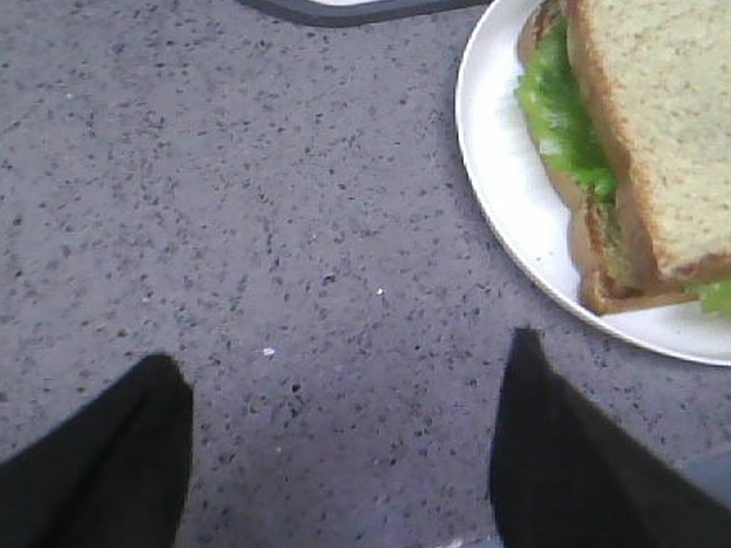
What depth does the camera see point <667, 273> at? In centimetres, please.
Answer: 24.4 centimetres or so.
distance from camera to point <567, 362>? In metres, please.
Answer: Around 0.291 metres.
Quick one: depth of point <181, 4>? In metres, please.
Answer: I'd say 0.323 metres.
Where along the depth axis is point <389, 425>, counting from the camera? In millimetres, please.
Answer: It's 274 millimetres away.
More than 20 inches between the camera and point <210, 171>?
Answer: no
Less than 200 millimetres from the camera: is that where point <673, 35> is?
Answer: no
